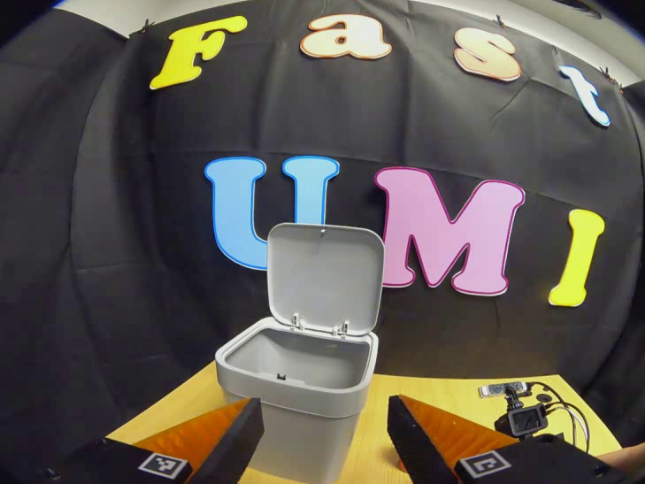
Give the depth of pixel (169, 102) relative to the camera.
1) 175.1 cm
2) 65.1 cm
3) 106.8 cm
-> 2
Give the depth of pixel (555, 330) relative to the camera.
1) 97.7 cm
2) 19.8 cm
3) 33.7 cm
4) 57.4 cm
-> 4
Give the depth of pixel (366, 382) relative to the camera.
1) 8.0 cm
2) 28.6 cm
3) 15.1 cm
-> 2
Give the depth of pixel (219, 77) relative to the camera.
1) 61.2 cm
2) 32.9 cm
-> 1
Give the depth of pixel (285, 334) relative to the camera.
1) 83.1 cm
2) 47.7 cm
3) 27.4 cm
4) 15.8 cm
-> 2
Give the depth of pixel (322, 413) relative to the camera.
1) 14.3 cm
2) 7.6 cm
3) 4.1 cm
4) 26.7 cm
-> 4
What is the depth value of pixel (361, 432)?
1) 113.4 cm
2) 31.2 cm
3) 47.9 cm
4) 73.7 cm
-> 3
